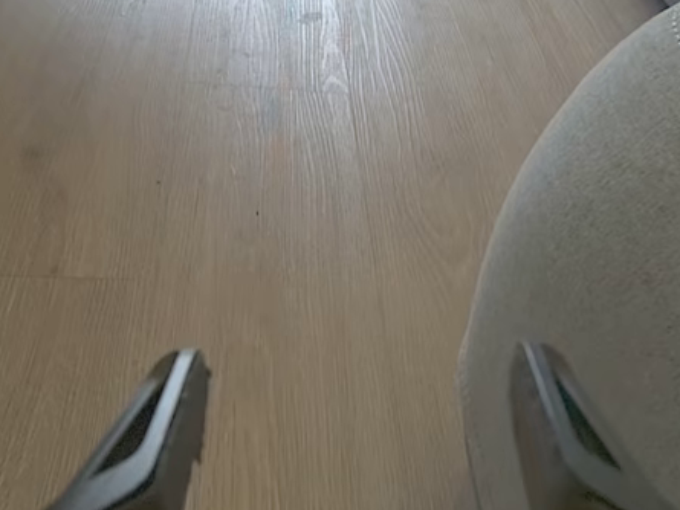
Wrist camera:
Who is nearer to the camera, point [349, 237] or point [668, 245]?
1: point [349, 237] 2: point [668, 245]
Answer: 2
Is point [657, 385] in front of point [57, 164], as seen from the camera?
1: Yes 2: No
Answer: 1
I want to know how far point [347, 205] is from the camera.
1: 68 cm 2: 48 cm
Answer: 1
